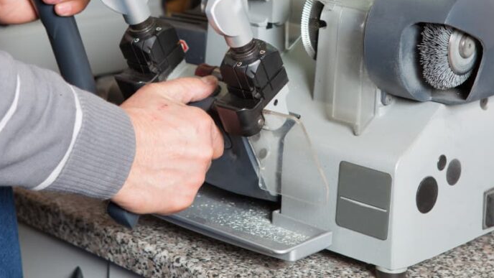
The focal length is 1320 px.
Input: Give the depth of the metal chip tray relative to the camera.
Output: From where the picture was taken, the metal chip tray is about 1198 millimeters away.
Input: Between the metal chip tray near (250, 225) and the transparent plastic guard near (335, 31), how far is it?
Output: The vector from the transparent plastic guard near (335, 31) to the metal chip tray near (250, 225) has a length of 194 millimeters.
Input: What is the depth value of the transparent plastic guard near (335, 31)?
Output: The transparent plastic guard near (335, 31) lies at roughly 1171 millimeters from the camera.
